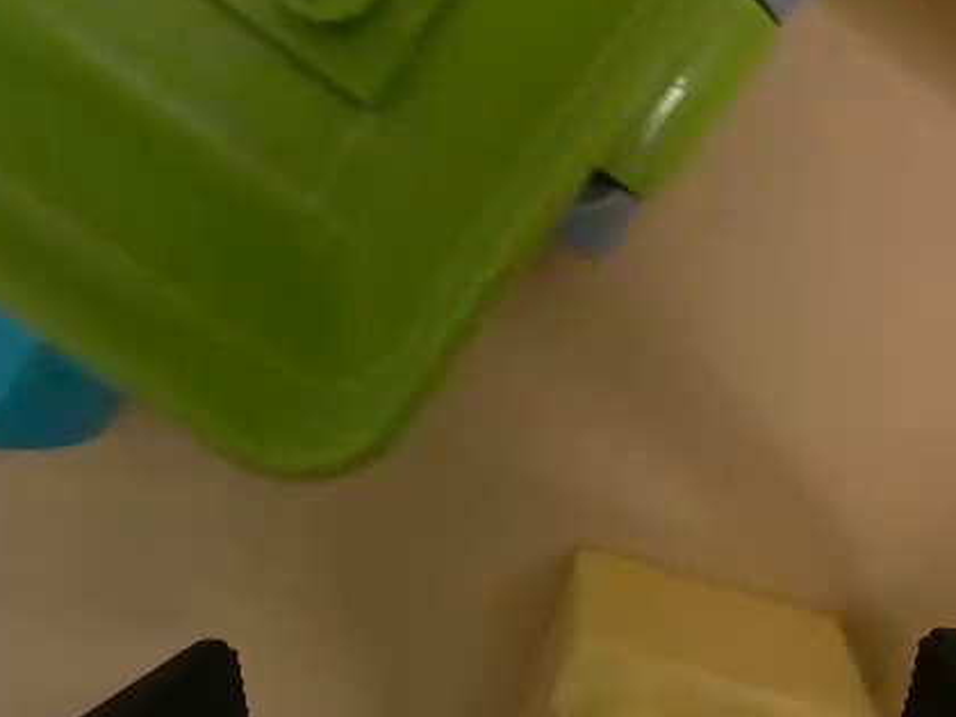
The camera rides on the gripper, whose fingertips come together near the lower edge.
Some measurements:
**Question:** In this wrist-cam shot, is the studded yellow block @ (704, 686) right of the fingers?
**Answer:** yes

